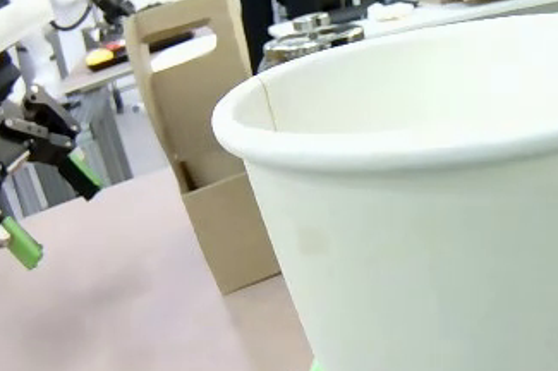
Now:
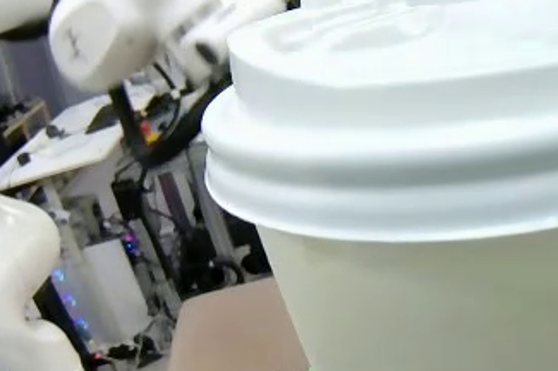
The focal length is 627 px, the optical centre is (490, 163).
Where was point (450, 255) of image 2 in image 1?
moved
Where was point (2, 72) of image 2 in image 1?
out of view
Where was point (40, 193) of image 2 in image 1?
out of view
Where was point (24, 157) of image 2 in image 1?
out of view
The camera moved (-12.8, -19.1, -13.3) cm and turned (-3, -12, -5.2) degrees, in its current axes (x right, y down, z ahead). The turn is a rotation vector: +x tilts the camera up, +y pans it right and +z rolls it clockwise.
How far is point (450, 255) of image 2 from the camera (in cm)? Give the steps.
Match in image 1: it moved, so can't triangulate
Depth ≈ 7.0 cm
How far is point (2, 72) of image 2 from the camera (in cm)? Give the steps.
Match in image 1: out of view, so can't triangulate
Depth ≈ 409.7 cm
